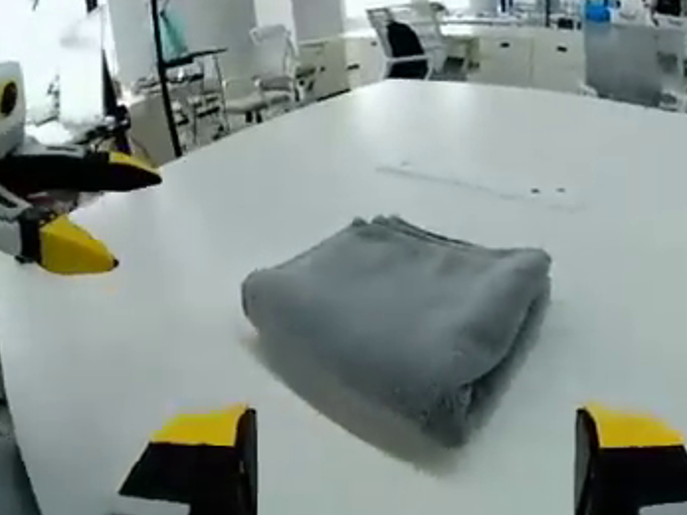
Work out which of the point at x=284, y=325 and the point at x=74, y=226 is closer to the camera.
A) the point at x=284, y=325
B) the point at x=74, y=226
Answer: B)
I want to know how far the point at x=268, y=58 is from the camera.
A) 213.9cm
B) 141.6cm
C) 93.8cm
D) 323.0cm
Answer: D)
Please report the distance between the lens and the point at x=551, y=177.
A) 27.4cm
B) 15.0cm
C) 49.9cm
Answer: C)
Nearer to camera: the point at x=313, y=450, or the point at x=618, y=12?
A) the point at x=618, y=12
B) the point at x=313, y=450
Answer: B)
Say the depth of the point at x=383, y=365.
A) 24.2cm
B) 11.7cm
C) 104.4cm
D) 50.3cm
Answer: A)
